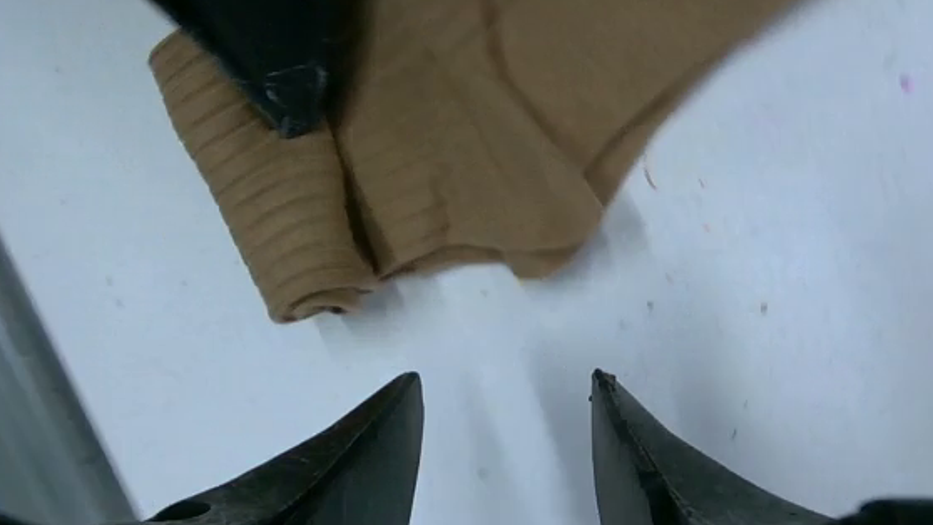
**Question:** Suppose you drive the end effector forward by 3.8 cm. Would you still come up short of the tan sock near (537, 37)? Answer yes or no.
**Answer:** yes

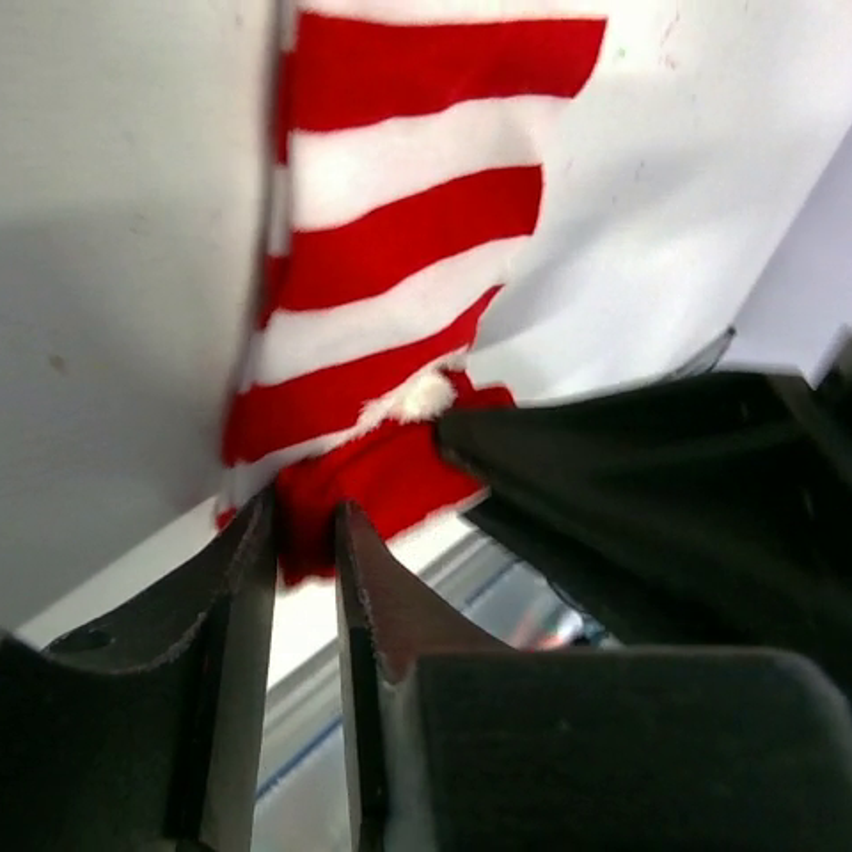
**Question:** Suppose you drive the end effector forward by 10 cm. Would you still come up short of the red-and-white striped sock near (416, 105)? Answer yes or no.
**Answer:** no

